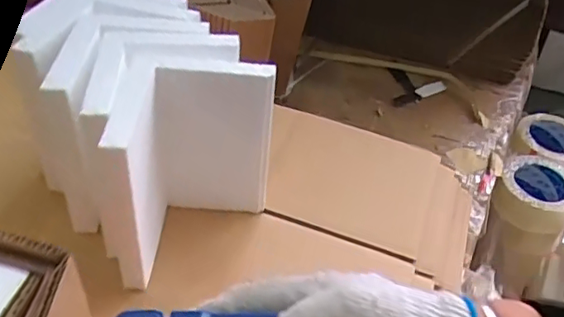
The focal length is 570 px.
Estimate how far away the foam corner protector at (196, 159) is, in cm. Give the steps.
Endpoints: (146, 59), (146, 287)
Physical span: about 18.9 cm
Apparent span = 287 - 59 = 228 px
Distance = focal length * physical span / apparent span = 570 * 18.9 / 228 = 47.2 cm
